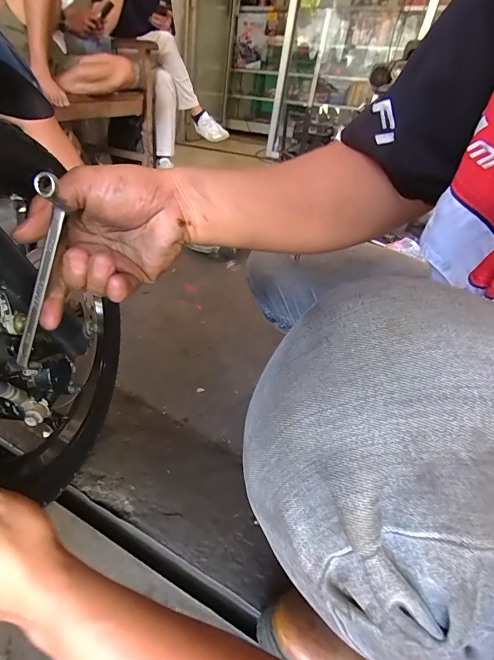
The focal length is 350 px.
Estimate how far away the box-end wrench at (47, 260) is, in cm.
27.2
